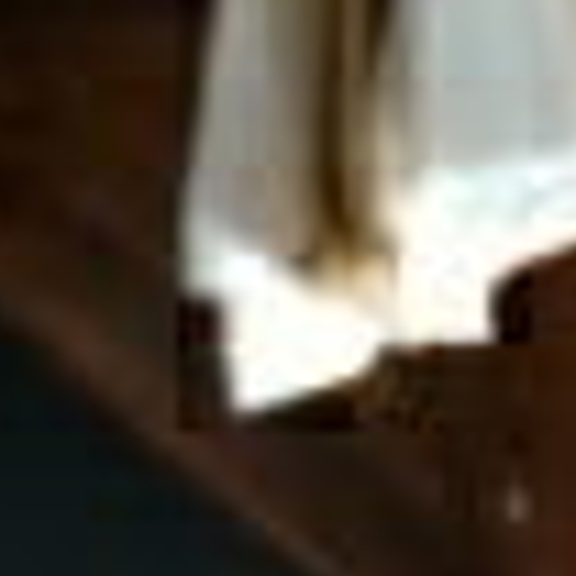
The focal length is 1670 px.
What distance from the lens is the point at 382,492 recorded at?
0.37 metres

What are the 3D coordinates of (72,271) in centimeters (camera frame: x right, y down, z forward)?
(-4.9, -0.4, 38.2)

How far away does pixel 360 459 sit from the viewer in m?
0.37

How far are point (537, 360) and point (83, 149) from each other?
12.6 centimetres

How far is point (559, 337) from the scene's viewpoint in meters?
0.32

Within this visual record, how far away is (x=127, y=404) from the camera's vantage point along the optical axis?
37.1cm

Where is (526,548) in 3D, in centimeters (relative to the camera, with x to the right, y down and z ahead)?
(4.8, 5.3, 33.9)

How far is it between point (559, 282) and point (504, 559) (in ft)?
0.23

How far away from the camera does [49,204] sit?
38.8cm

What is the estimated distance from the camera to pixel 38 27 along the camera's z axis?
393 millimetres

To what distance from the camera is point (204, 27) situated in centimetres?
40.0

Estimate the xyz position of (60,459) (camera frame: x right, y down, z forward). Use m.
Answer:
(-0.084, 0.064, 0.620)

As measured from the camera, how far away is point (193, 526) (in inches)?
24.24

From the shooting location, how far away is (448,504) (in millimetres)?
365
